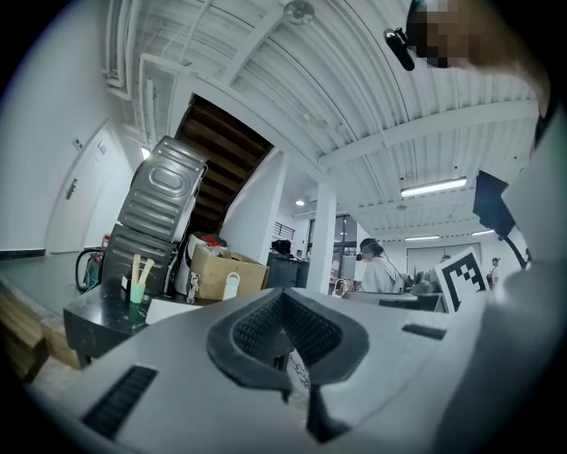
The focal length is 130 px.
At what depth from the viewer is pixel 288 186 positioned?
3558mm

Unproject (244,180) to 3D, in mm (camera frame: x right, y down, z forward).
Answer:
(-645, -738, 2093)

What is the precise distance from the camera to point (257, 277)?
105.8 cm

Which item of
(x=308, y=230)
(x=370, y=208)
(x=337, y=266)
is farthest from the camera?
(x=337, y=266)

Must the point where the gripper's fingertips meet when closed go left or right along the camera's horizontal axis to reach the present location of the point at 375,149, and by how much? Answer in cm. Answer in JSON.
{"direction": "right", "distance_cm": 119.2}

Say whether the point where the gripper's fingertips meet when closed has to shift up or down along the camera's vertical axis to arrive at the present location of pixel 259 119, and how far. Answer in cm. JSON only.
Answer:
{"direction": "up", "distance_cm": 126.6}

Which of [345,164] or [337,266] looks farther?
[337,266]

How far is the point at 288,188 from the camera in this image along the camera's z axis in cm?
363.2

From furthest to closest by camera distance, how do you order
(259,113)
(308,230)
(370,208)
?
(308,230) → (370,208) → (259,113)

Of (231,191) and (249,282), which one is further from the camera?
(231,191)

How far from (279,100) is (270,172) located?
95.5 centimetres

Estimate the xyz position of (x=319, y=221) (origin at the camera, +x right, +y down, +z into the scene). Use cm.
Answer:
(55.7, -6.1, 202.0)

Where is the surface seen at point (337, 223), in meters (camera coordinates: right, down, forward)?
(2.326, -0.056, 5.448)

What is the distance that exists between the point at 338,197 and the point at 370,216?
1877mm

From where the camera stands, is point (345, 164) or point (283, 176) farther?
point (345, 164)

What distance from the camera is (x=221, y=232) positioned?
2691 mm

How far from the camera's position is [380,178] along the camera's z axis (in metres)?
2.112

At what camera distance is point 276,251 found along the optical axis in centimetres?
178.6

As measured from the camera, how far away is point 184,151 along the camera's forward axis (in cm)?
93.6

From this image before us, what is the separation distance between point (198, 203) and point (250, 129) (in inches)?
60.83

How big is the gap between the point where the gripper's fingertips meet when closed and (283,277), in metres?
1.678

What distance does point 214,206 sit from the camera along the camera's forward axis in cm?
234.3

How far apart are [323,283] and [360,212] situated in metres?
2.450

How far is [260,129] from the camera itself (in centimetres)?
142.8

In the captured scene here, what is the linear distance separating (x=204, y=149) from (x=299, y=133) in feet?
4.526

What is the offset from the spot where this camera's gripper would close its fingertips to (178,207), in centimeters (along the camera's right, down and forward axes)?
(-84.8, -19.2, 79.9)

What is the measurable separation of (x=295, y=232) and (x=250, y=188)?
2.693 meters
